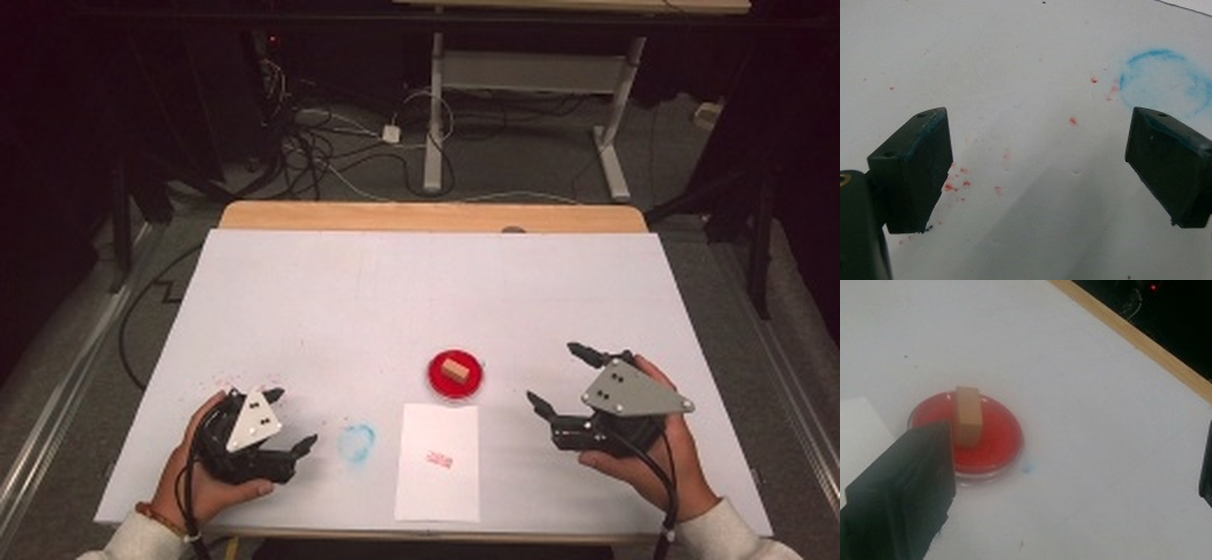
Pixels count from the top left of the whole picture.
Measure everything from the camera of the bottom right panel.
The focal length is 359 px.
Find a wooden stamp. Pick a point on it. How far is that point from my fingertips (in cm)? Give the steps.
Where the fingertips would meet: at (1078, 452), depth ≈ 11.2 cm
Wooden stamp: at (969, 414), depth ≈ 22.4 cm
Ahead = object depth - fingertip depth = 22.4 - 11.2 = 11.2 cm
Right of the fingertips ≈ -5.9 cm
Down from the fingertips ≈ -1.7 cm
Total distance = √(ahead² + right² + down²) = √(11.2² + (-5.9)² + (-1.7)²) = 12.8 cm
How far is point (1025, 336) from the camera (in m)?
0.394
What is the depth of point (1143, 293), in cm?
198.6
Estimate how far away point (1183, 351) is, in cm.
184.2
